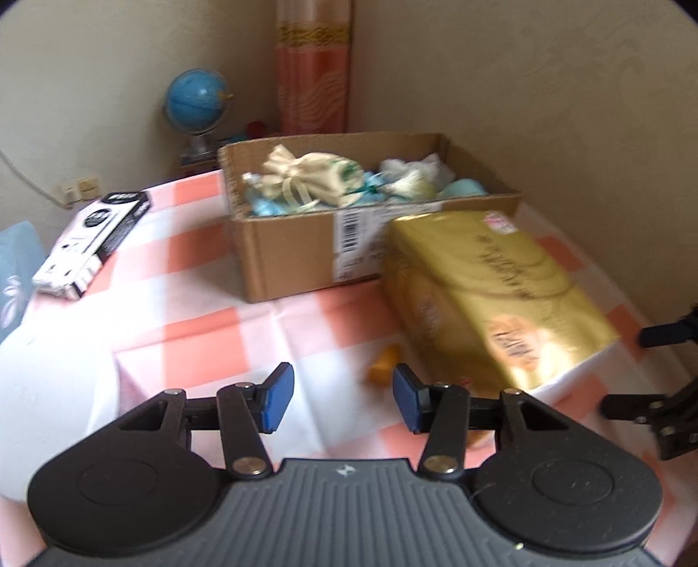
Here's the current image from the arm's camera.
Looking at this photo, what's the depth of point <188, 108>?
29.6 in

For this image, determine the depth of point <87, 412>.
3.5 in

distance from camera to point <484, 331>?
5.4 in

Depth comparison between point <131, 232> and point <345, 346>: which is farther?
point <131, 232>

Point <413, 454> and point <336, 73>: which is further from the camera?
point <336, 73>

